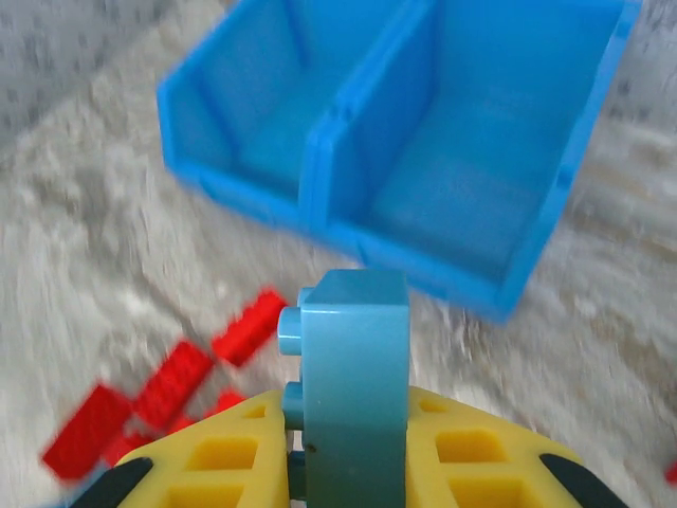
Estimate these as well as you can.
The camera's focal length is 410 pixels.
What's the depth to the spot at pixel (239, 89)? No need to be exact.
15 in.
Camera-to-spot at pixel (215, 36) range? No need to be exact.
13 in.
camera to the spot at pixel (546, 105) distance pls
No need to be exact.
15 in.
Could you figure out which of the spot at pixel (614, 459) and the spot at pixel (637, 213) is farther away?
The spot at pixel (637, 213).
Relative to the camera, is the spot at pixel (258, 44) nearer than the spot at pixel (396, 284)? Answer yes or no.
No.
